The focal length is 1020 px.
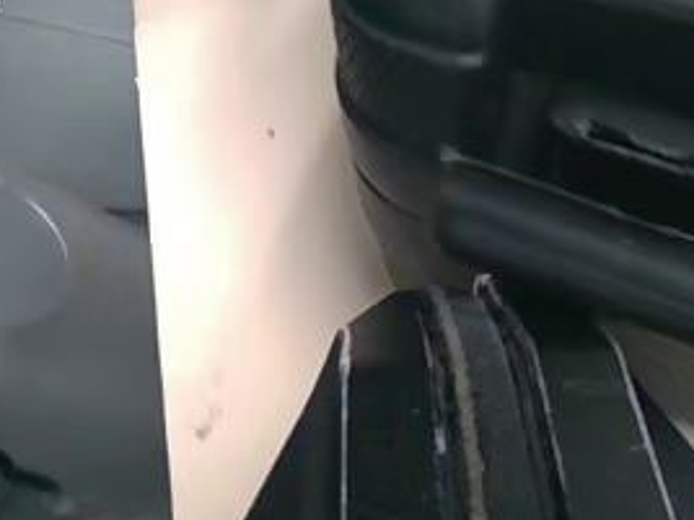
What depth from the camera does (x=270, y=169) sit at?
0.15 m

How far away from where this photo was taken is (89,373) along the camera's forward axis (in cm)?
34.8

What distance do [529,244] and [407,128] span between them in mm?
15

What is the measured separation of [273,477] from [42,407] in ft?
0.95

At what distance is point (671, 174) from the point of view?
81 millimetres

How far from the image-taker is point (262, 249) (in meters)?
0.14

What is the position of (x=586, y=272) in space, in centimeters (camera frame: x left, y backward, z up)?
(-2.0, -8.6, -0.1)

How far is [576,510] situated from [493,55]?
0.04 metres

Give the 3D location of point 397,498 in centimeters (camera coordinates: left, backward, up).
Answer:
(-0.3, -6.3, -1.4)

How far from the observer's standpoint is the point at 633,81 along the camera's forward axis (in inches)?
3.11

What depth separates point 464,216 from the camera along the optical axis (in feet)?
0.30

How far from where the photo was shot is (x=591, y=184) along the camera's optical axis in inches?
3.40

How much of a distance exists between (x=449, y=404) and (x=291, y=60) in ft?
0.36

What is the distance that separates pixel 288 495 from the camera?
2.57 inches

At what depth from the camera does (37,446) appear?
34.7 cm

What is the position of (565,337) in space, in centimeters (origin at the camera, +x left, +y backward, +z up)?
(-1.6, -7.7, -0.6)

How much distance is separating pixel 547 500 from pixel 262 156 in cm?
10.1
